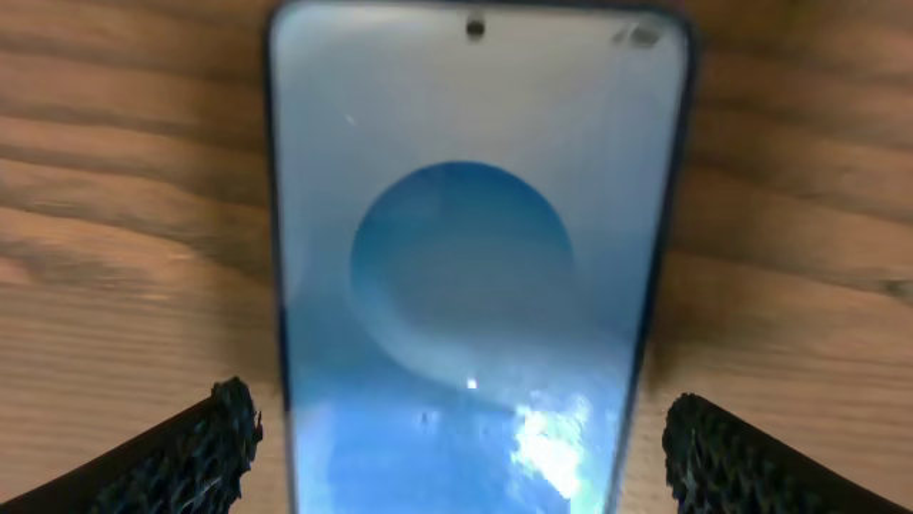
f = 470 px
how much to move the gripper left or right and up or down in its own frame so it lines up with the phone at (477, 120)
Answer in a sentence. To center the phone at (477, 120) on the tool axis, the gripper moves 0.4 cm to the right and 5.6 cm up.
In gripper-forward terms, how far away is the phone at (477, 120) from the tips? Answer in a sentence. The approach depth from the fingertips to the phone at (477, 120) is about 2.2 cm.
